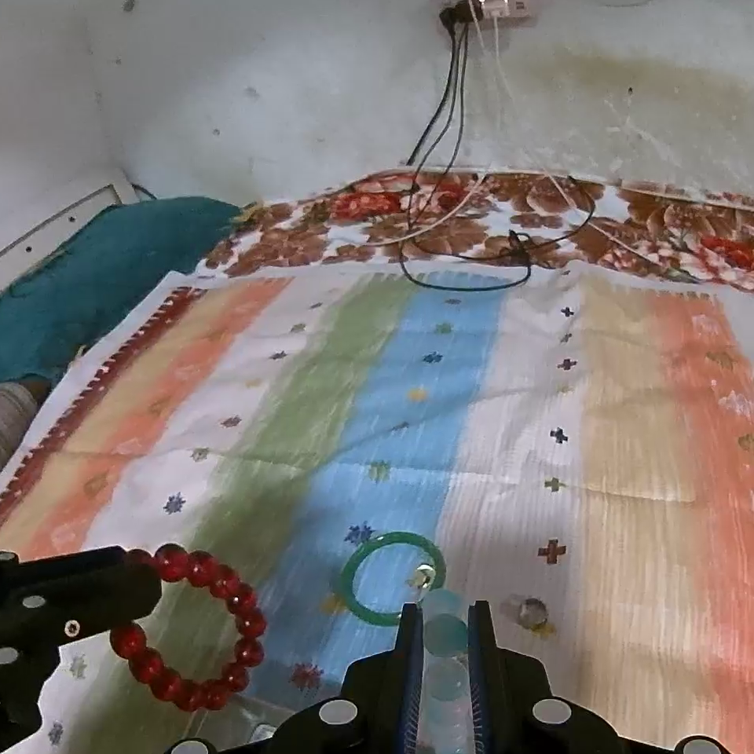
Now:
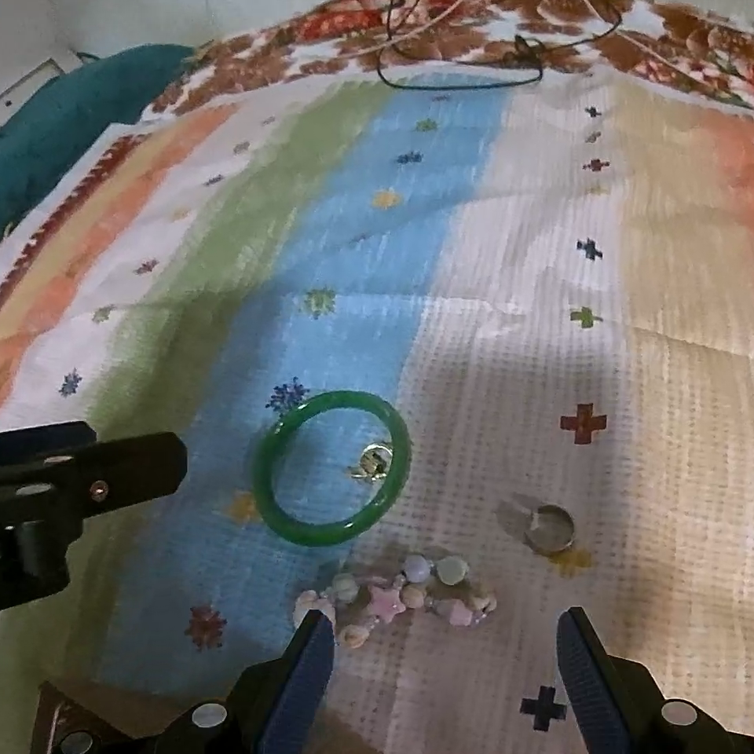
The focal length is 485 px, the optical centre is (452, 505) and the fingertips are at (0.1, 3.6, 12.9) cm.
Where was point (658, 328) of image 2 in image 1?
[602, 488]
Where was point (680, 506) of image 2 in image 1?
[614, 598]
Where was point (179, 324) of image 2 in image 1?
[268, 475]
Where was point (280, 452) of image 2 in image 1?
[358, 569]
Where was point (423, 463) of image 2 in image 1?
[453, 577]
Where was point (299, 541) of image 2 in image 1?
[374, 623]
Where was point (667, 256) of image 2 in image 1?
[612, 437]
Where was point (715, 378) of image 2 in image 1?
[639, 517]
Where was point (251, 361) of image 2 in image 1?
[329, 509]
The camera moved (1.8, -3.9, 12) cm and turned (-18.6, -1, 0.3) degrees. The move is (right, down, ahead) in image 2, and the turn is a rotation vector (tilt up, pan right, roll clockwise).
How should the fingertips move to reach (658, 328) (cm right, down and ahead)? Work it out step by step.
Same point in image 1: (602, 488)
Lens distortion: too large to triangulate
Depth by eye ≈ 21.2 cm
Right of the camera ≈ 10.1 cm
Down from the camera ≈ -8.7 cm
Offset = (right, down, depth) − fingertips = (10.1, -8.7, 21.2) − (0.1, 3.6, 12.9) = (10.0, -12.3, 8.3) cm
Between the fingers? no
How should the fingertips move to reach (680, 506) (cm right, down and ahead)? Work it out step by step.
Same point in image 1: (614, 598)
Lens distortion: too large to triangulate
Depth by eye ≈ 18.1 cm
Right of the camera ≈ 9.2 cm
Down from the camera ≈ 0.1 cm
Offset = (right, down, depth) − fingertips = (9.2, 0.1, 18.1) − (0.1, 3.6, 12.9) = (9.1, -3.5, 5.2) cm
Between the fingers? no
